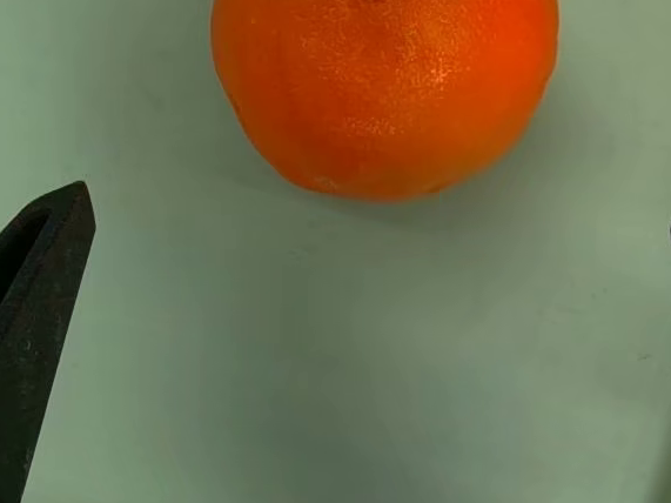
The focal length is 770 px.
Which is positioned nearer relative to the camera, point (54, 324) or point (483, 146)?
point (54, 324)

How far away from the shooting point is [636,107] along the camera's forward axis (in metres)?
0.201

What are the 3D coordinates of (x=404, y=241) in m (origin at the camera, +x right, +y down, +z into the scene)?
(0.019, -0.003, 0.210)

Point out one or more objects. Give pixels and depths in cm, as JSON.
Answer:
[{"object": "mandarin", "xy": [383, 22], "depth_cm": 13.8}]

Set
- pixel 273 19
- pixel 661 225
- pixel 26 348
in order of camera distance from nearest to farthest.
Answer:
1. pixel 26 348
2. pixel 273 19
3. pixel 661 225

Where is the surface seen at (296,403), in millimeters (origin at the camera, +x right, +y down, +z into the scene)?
(-11, 43, 217)

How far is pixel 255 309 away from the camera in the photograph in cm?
21.7

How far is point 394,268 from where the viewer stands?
211 mm

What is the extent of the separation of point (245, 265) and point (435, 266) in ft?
0.175

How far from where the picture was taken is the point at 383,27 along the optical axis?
0.453 feet

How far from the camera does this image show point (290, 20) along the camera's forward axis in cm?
14.1

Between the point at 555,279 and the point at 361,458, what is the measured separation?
0.073 m

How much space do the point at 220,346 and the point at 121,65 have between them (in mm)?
86

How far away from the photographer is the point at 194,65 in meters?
0.215

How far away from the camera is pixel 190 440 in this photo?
22.1 cm

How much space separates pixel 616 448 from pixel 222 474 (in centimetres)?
11.0

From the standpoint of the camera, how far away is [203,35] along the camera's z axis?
21.4cm

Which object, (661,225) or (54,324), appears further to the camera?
(661,225)
